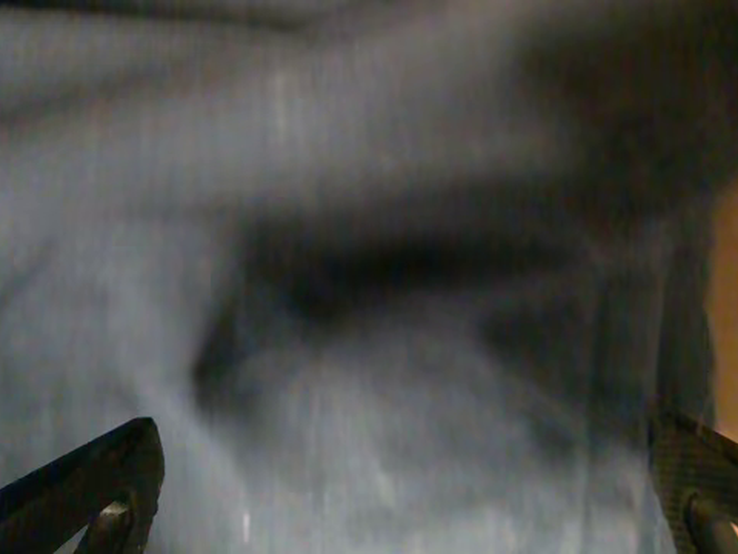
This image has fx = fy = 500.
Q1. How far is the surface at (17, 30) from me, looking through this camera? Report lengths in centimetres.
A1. 11.0 centimetres.

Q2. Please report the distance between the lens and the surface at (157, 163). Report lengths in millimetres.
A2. 111 millimetres.

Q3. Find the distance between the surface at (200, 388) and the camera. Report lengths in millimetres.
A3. 119 millimetres.

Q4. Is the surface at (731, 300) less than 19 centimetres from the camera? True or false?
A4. True.

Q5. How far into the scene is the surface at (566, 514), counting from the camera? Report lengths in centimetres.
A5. 11.1 centimetres.

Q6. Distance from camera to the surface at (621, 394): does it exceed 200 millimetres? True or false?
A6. False.

